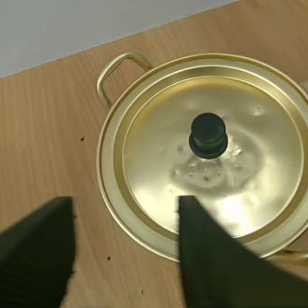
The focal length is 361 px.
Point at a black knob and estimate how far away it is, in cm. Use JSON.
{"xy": [207, 135], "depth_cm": 23.9}
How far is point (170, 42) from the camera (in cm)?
41.3
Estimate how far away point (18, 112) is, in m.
0.395
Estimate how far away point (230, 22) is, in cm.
41.6
